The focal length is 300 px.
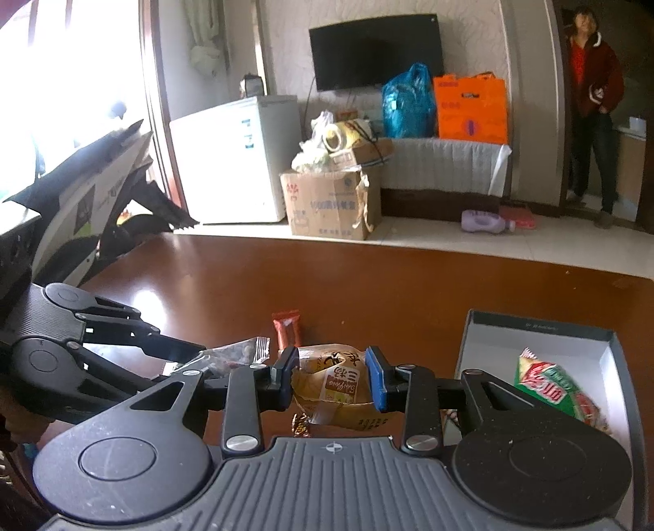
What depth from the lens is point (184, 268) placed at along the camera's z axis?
0.539 metres

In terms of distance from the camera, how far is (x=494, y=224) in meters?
1.525

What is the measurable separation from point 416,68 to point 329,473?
2.037 meters

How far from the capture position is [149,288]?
1.604 ft

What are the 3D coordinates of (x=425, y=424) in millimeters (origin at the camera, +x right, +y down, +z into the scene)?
(22, 35, 64)

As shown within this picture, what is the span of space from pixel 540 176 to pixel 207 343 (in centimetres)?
226.5

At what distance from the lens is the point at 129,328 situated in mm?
187

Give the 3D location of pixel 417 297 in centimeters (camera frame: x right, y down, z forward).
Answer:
(10.8, 2.6, 38.1)

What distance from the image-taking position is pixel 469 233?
1.613 metres

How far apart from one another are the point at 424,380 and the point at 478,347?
22.8 cm

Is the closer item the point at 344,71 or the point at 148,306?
the point at 148,306

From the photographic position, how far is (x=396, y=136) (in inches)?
67.09

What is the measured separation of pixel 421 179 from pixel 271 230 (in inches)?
39.23

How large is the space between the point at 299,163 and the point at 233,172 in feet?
1.856

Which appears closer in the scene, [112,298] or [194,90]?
[112,298]

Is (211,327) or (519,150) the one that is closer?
(211,327)

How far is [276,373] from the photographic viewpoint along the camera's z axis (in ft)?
0.356

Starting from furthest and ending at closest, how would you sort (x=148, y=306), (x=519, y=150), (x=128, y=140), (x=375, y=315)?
(x=519, y=150)
(x=128, y=140)
(x=148, y=306)
(x=375, y=315)

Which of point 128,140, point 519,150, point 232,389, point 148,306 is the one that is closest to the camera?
point 232,389

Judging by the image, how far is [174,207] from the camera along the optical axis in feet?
4.271

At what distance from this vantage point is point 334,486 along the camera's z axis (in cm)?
4.3

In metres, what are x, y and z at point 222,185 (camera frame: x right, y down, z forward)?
(-0.787, -0.659, 2.009)

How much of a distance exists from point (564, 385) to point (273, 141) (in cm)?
201.8
